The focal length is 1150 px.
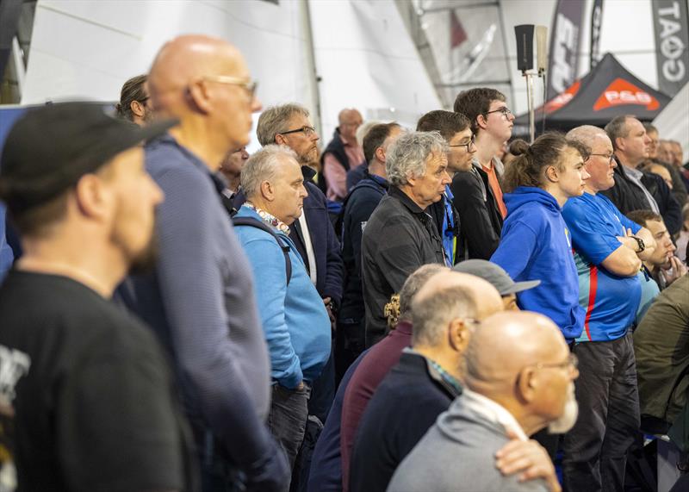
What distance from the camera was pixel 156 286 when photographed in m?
2.43

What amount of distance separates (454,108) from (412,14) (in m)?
14.6

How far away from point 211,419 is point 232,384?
0.09 meters

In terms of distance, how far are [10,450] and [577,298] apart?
368 centimetres

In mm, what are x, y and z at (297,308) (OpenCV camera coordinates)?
(-185, 248, 4512)

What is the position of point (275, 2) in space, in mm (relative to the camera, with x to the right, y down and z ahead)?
(-622, -2187, 10281)

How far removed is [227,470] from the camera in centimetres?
250

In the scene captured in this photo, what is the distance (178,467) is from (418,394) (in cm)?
143

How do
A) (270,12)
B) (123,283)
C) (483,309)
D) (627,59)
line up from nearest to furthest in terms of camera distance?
(123,283) < (483,309) < (270,12) < (627,59)

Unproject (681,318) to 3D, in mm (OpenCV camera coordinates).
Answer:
(1669, 358, 5672)

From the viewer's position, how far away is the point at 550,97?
20.3 m

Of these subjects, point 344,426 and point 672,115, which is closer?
point 344,426

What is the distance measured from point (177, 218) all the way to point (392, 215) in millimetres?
2681

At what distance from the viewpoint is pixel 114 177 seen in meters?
1.93

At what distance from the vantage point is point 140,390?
5.68ft

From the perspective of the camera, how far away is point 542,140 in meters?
5.44

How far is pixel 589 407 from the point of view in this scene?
17.3 ft

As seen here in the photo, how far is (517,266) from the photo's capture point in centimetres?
504

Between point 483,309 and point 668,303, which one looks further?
point 668,303

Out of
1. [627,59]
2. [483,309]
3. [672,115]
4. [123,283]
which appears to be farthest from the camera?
[627,59]

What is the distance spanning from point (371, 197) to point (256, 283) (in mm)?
1941

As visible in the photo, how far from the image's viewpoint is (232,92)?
264 centimetres

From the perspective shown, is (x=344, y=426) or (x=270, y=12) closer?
(x=344, y=426)
